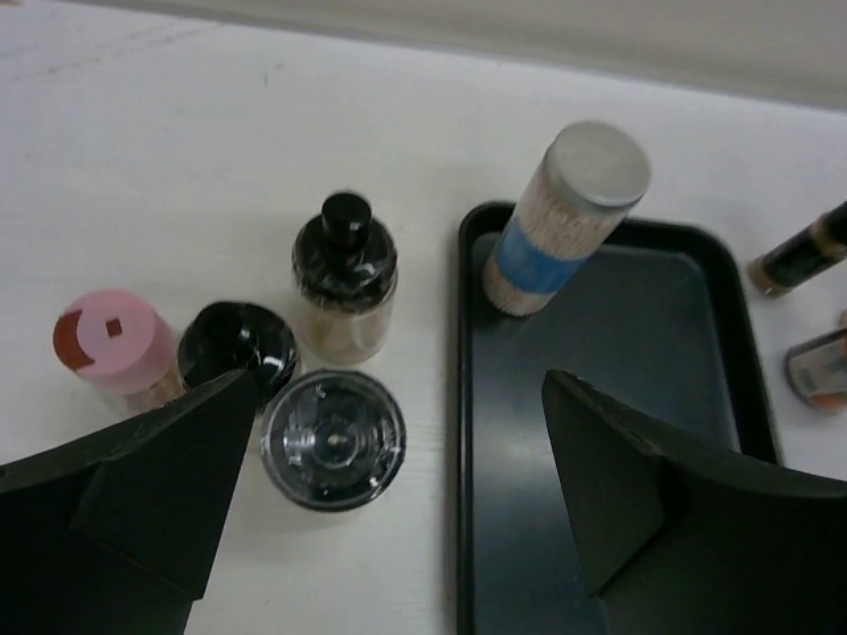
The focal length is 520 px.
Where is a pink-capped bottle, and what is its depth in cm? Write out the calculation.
Position in the image: (113, 338)
Opposite edges: (95, 385), (157, 313)
Apparent size = √((157 - 95)² + (385 - 313)²) = 95 px
Real size ≈ 4.5 cm
Depth = focal length × real size / apparent size = 520 × 4.5 / 95 = 24.6 cm
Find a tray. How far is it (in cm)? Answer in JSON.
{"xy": [651, 323], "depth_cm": 42.2}
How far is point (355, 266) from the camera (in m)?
0.276
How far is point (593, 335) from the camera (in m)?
0.411
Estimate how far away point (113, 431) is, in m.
0.098
